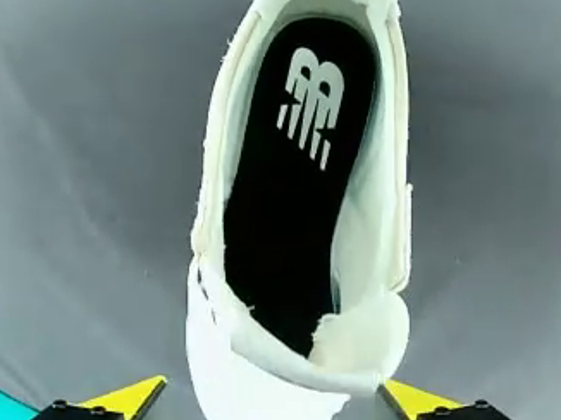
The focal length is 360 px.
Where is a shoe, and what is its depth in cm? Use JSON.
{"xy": [300, 234], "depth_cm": 19.0}
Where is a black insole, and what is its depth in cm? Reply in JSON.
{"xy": [315, 80], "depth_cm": 16.9}
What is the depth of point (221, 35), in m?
0.205
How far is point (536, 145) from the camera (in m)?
0.196
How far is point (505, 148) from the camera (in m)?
0.200
